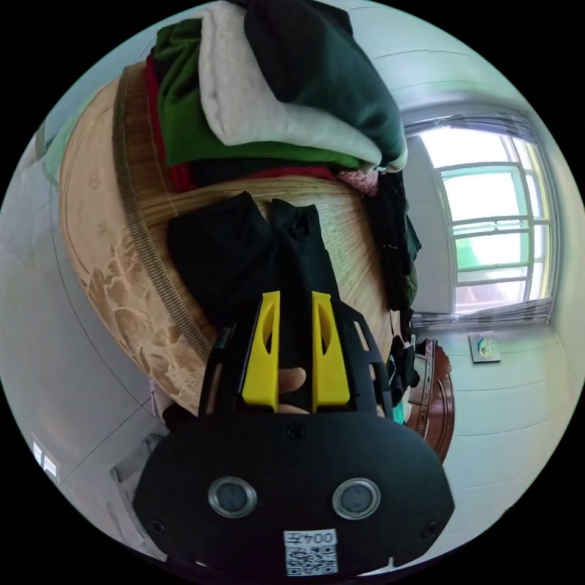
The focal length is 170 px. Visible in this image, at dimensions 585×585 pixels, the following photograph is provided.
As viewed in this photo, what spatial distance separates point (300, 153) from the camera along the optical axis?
0.164m

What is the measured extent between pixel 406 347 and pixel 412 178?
2.138m

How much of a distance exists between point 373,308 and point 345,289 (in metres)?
0.274

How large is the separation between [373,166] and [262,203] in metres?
0.227

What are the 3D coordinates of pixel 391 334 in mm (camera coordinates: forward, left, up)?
(921, -574, -210)

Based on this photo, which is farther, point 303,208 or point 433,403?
point 433,403

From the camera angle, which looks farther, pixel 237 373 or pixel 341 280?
pixel 341 280

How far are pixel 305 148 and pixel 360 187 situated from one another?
20.08 inches

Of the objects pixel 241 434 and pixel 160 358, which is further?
pixel 160 358

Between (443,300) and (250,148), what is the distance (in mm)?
3028

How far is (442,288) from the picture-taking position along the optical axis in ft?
6.581

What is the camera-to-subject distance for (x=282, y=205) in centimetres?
28.3

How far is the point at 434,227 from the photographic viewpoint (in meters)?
1.753

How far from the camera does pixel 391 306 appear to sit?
0.848 metres

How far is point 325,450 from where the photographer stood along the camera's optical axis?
4.1 centimetres

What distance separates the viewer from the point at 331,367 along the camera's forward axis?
0.242 ft

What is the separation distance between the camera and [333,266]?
41.3cm

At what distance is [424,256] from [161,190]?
275.3cm

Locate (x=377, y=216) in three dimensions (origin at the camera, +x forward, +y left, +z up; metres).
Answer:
(0.682, -0.376, 0.377)

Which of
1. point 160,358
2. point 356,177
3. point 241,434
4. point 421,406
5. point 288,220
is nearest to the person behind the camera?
point 241,434

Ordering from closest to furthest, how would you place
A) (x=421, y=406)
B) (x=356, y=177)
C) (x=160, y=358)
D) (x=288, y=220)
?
1. (x=160, y=358)
2. (x=288, y=220)
3. (x=356, y=177)
4. (x=421, y=406)

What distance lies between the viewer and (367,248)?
65.6 centimetres

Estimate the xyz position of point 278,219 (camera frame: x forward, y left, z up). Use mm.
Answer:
(275, 29, 137)
